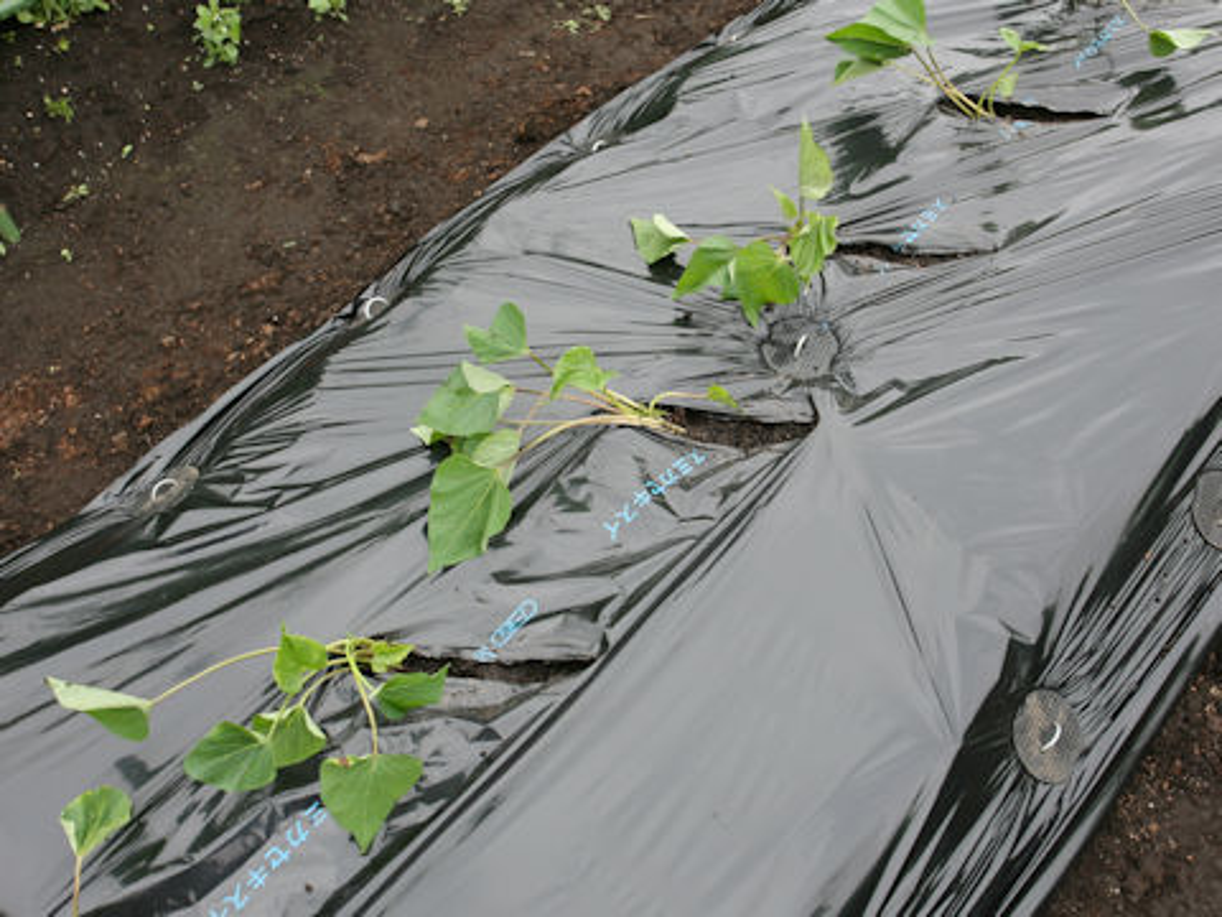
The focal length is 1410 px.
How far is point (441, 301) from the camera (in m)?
1.37
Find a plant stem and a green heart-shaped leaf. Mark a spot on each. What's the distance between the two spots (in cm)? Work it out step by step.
Plant stem: at (604, 421), depth: about 117.4 cm
Green heart-shaped leaf: at (464, 510), depth: about 111.3 cm
Gap in the image plane: about 13.2 cm
Depth gap = 117.4 - 111.3 = 6.1 cm
Distance = sqrt(gap in the image plane^2 + depth gap^2) = sqrt(13.2^2 + 6.1^2) = 14.5 cm
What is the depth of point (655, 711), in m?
1.03
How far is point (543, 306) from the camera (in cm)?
132.8
